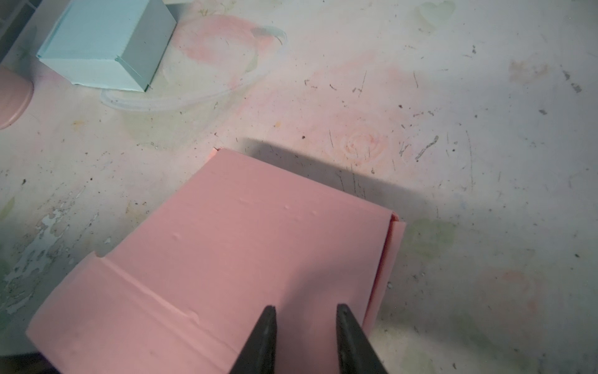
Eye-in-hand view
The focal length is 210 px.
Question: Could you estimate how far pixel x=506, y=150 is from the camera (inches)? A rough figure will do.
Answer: 7 inches.

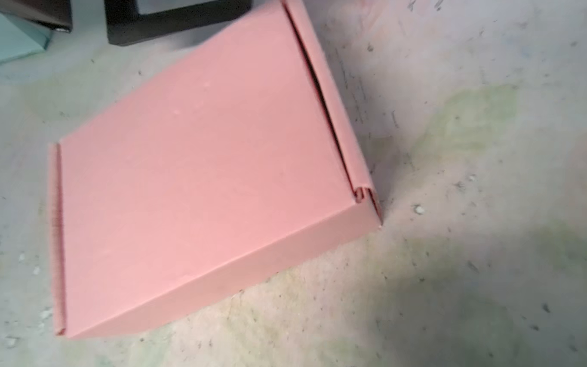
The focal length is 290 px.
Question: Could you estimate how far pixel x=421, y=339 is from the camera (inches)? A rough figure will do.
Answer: 4 inches.

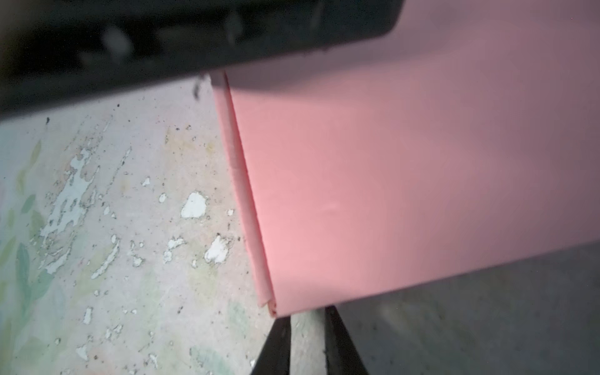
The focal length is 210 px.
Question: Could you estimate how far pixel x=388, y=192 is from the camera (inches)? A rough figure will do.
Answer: 3 inches.

